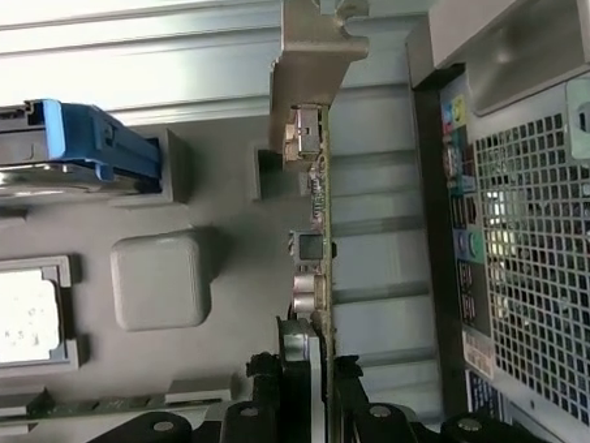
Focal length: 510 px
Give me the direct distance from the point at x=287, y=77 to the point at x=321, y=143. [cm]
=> 2.4cm
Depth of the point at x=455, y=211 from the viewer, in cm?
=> 28.6cm
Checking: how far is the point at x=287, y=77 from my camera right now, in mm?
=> 137mm
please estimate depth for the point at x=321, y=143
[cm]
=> 15.2cm
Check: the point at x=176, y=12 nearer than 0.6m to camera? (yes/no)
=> Yes
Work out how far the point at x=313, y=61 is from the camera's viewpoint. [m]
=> 0.130m
